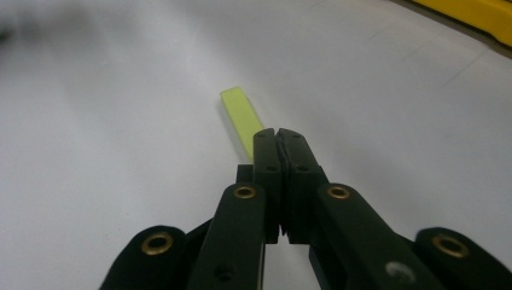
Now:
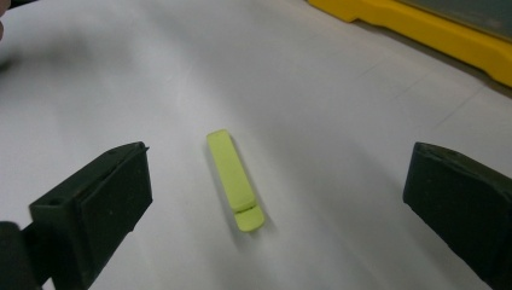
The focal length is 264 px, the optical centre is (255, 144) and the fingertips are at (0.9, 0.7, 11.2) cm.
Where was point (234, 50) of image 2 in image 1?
[241, 14]
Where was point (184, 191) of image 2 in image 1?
[199, 146]
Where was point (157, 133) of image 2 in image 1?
[168, 93]
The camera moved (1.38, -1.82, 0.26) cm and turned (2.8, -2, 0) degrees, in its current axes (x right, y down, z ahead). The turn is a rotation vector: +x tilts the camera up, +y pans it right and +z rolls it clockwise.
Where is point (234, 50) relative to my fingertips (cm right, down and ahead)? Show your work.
Match in image 1: (241, 14)
Lens distortion: small
Without the rotation = (241, 14) rotated by (-2.8, 2, 0) degrees = (250, 30)
Shift in y = 30 − 50 = -20 px
Pixels from centre = 30 − 144 = -114 px
Depth = (focal length × move down − pixels from centre × move ahead) ÷ shift = (264 × (-1.82) − (-114) × 0.26) ÷ (-20) = (-480.48 − (-29.64)) ÷ (-20) = -450.84 ÷ (-20) = 22.5 cm
Right of the camera = (x − centre x) × depth ÷ focal length = (234 − 255) × 22.5 ÷ 264 = -1.8 cm
Down from the camera = (y − centre y) × depth ÷ focal length = (50 − 144) × 22.5 ÷ 264 = -8.0 cm
Offset = (right, down, depth) − fingertips = (-1.8, -8.0, 22.5) − (0.9, 0.7, 11.2) = (-2.7, -8.7, 11.3) cm
Between the fingers? no
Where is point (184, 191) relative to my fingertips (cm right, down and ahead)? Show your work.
Match in image 1: (199, 146)
Lens distortion: small
Without the rotation = (199, 146) rotated by (-2.8, 2, 0) degrees = (208, 159)
Shift in y = 159 − 191 = -32 px
Pixels from centre = 159 − 144 = 15 px
Depth = (focal length × move down − pixels from centre × move ahead) ÷ shift = (264 × (-1.82) − 15 × 0.26) ÷ (-32) = (-480.48 − 3.9) ÷ (-32) = -484.38 ÷ (-32) = 15.1 cm
Right of the camera = (x − centre x) × depth ÷ focal length = (184 − 255) × 15.1 ÷ 264 = -4.1 cm
Down from the camera = (y − centre y) × depth ÷ focal length = (191 − 144) × 15.1 ÷ 264 = 2.7 cm
Offset = (right, down, depth) − fingertips = (-4.1, 2.7, 15.1) − (0.9, 0.7, 11.2) = (-5.0, 2.0, 3.9) cm
Between the fingers? no
